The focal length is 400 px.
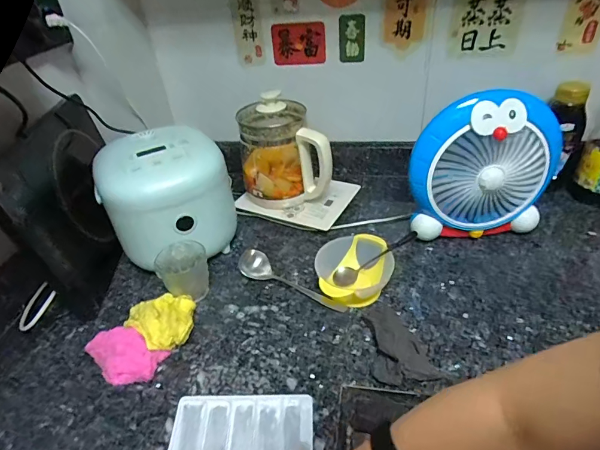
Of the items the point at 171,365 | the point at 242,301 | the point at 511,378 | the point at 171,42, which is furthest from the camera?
the point at 171,42

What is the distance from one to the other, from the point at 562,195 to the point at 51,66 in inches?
40.75

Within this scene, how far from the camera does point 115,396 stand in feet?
1.76

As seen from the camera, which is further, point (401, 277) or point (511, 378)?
point (401, 277)

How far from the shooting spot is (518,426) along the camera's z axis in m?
0.30

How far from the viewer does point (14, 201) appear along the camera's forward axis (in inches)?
20.88

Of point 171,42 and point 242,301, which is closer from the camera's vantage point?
point 242,301

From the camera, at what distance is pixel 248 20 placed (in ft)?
2.64

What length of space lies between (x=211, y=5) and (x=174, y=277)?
0.56 m

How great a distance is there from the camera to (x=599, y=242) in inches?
27.89

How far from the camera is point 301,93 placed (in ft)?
3.06

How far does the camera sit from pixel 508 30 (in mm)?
710

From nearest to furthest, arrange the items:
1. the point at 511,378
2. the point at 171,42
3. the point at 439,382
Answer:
the point at 511,378, the point at 439,382, the point at 171,42

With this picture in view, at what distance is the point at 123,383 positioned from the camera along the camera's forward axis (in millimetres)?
546

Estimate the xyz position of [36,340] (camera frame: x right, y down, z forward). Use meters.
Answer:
(-0.416, 0.183, 0.622)

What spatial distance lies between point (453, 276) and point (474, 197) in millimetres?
138

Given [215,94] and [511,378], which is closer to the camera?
[511,378]

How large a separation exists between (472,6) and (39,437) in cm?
93.1

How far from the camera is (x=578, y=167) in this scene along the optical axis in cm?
77.9

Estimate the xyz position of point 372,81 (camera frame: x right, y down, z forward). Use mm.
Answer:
(157, -310, 860)

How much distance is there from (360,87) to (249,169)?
0.32 m

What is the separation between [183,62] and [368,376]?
77.8 centimetres

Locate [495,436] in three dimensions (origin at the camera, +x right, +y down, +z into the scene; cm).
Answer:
(14.8, 16.0, 30.3)
